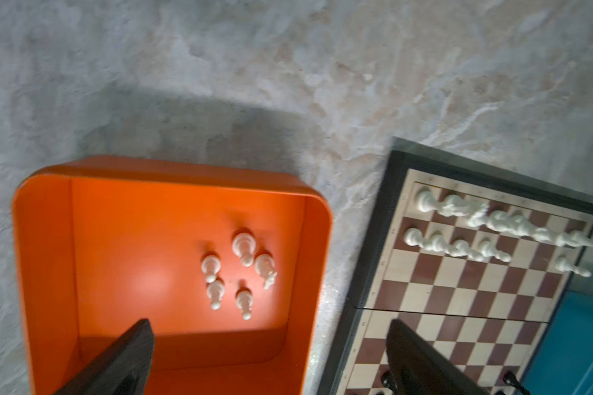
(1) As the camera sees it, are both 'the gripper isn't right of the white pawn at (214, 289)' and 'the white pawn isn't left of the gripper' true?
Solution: no
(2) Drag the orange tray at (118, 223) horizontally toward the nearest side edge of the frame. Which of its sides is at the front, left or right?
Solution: left
